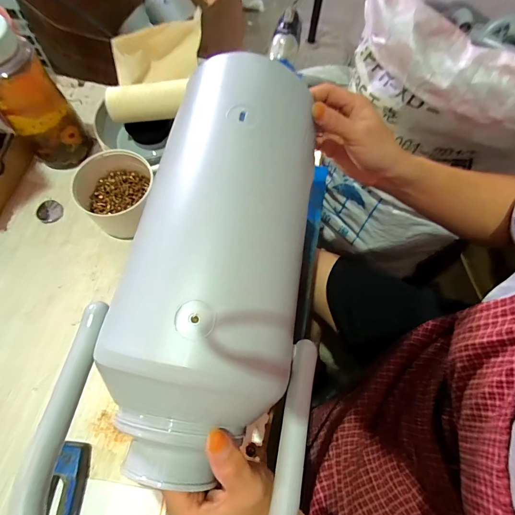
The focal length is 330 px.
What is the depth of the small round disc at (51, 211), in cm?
51.5
